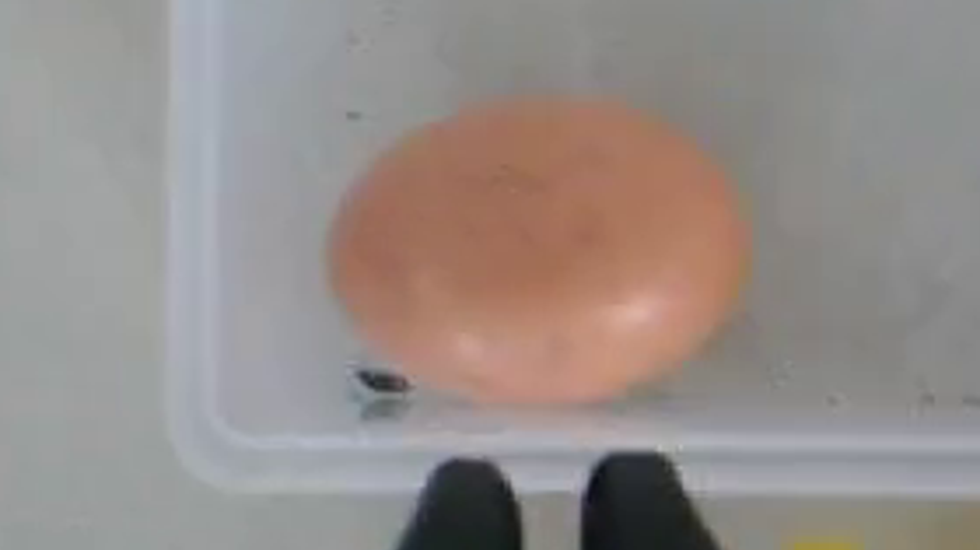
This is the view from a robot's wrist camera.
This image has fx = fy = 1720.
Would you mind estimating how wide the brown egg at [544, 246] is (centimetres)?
5.4 centimeters
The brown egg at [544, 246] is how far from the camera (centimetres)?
21.4 centimeters
